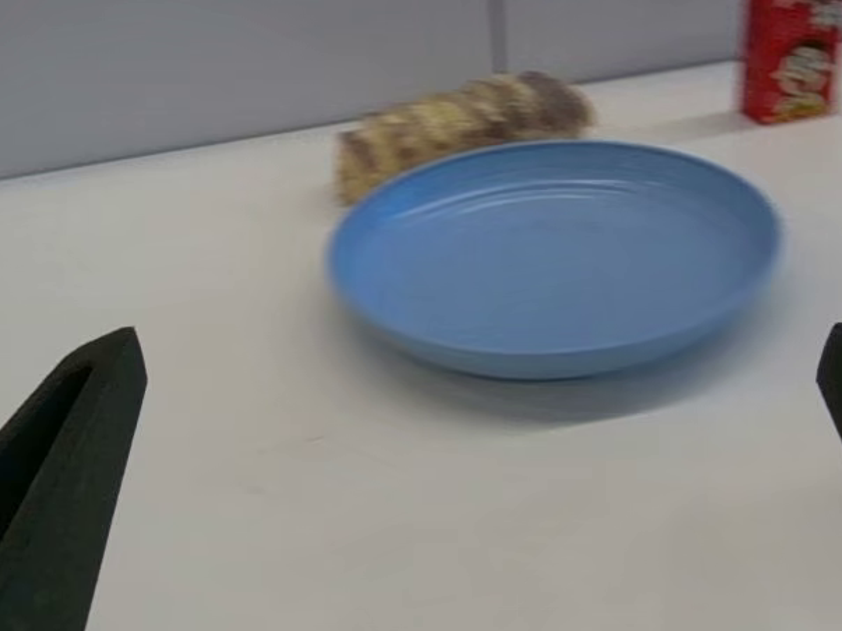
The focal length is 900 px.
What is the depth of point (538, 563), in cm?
28.0
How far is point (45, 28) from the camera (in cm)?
56.3
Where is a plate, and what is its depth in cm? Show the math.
Pixel: (546, 258)
Opposite edges: (328, 260), (775, 260)
Span in pixels = 775 − 328 = 447 px
True span ≈ 19.2 cm
Distance = focal length × true span ÷ span in pixels = 900 × 19.2 ÷ 447 = 38.7 cm
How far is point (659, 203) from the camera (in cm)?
44.6
